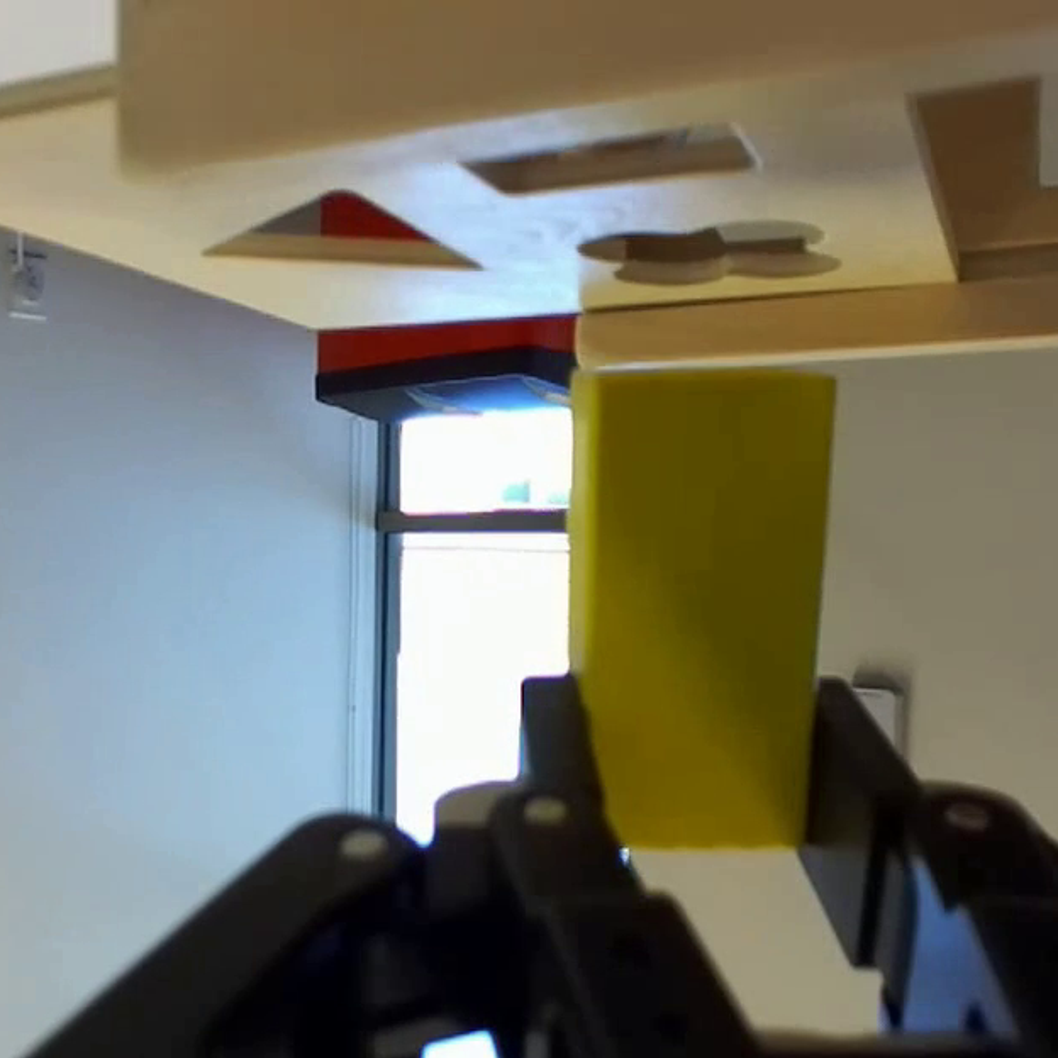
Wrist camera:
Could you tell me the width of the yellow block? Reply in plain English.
Width-wise, the yellow block comes in at 1.2 in.
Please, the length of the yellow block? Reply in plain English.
From one end to the other, the yellow block is roughly 2.4 in.
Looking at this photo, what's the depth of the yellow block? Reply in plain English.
The distance from the camera to the yellow block is 6.2 in.
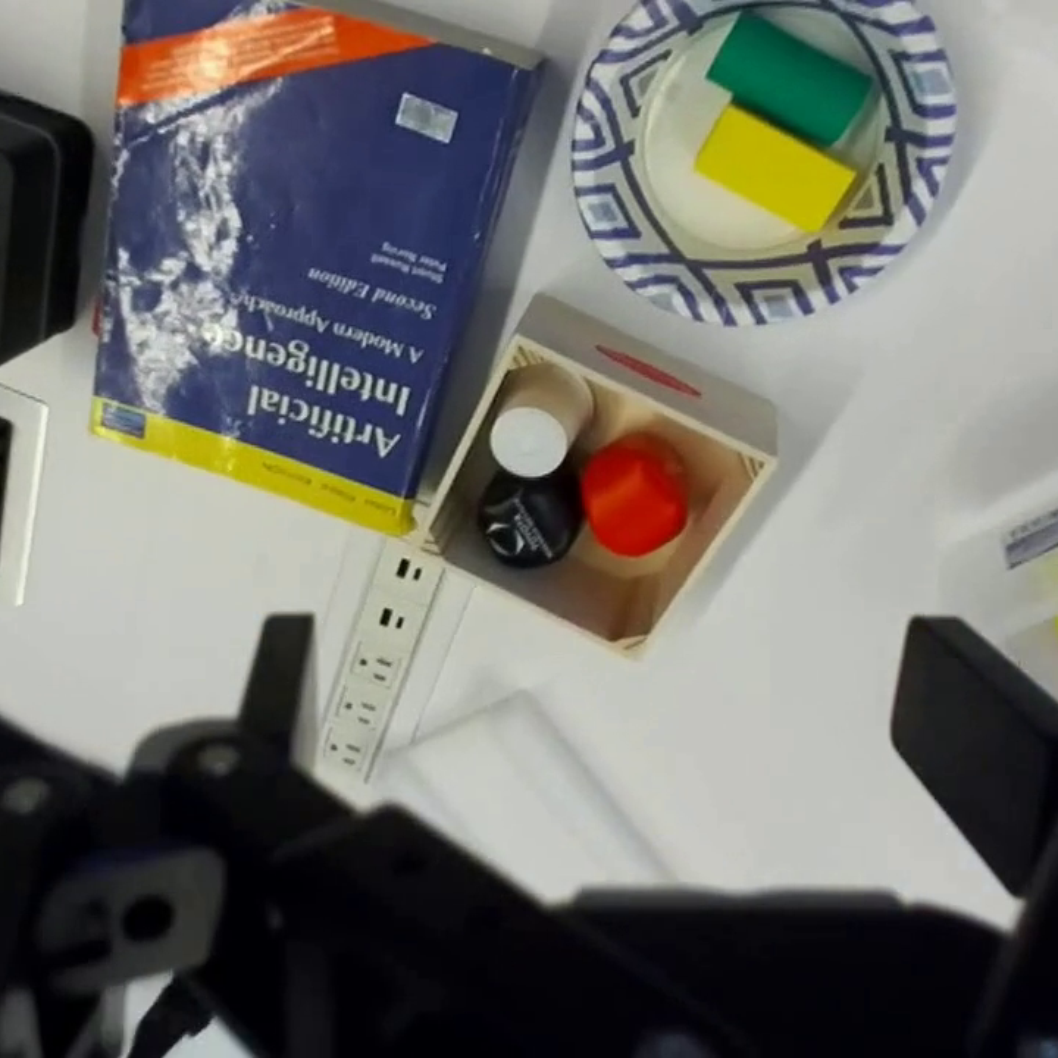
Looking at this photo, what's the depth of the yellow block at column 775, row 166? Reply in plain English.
The distance from the camera to the yellow block at column 775, row 166 is 17.9 in.
